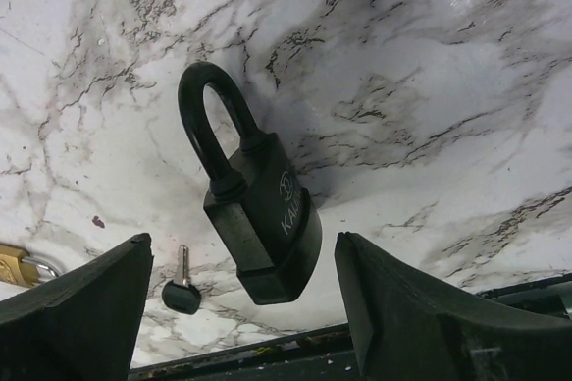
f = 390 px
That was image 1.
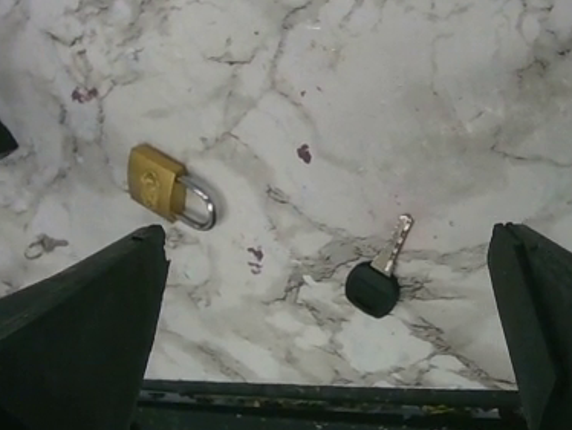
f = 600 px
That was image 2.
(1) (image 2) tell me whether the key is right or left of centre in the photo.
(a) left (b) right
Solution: b
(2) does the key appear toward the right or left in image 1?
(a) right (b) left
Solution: b
